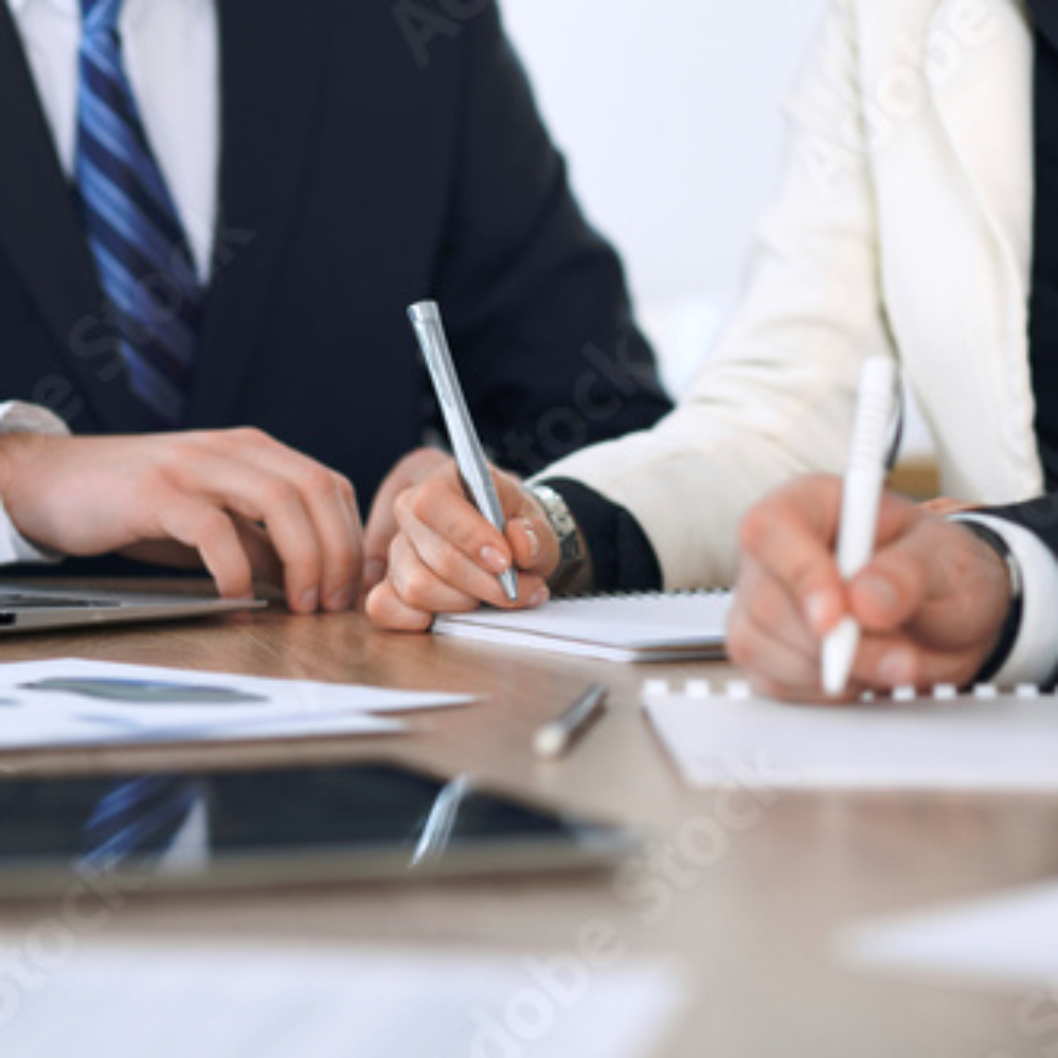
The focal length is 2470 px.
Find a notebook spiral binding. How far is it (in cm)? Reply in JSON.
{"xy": [907, 694], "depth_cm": 84.4}
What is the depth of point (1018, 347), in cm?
133.6
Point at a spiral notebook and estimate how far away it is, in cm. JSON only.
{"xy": [608, 627], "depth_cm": 100.5}
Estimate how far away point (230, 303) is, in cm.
159.4
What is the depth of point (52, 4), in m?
1.585
